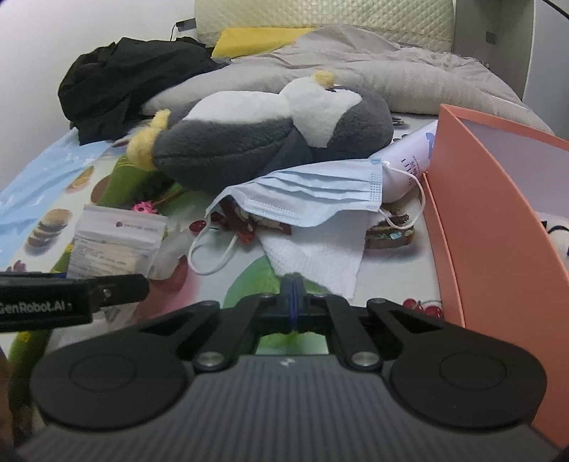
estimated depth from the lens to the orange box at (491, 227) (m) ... 0.127
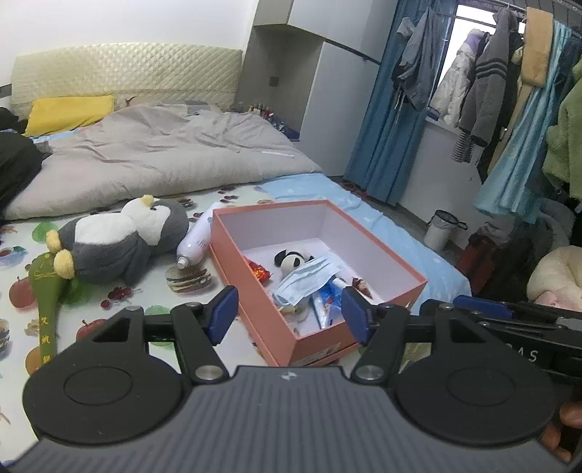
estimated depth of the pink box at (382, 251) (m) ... 0.561
